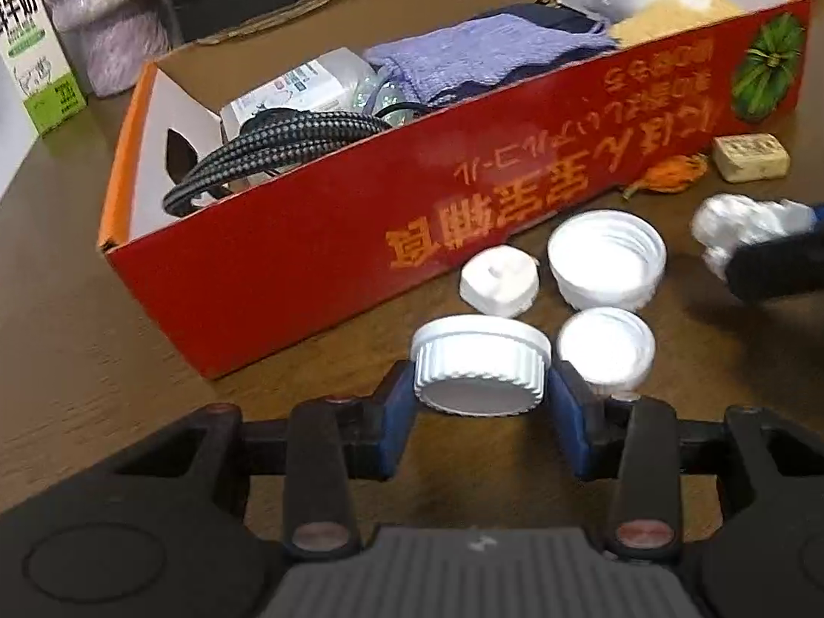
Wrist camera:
Can you estimate how wide the ribbed white cap located at x=482, y=365 actually is? [mm] Number only. Answer: 35
Which has more distance from the camera: the red box located at x=504, y=195 or the table located at x=823, y=410? Answer: red box
